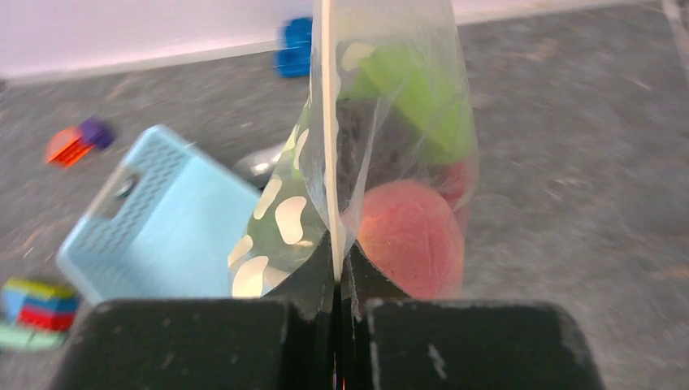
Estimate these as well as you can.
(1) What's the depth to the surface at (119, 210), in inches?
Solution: Looks like 18.4 in.
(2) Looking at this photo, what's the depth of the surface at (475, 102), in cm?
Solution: I'd say 43.6 cm.
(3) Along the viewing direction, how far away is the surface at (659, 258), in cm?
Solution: Approximately 34.6 cm.
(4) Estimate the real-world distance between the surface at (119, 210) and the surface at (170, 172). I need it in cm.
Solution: That's roughly 8.2 cm.
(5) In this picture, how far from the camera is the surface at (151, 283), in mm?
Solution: 485 mm.
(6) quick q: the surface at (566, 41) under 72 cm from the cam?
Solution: Yes
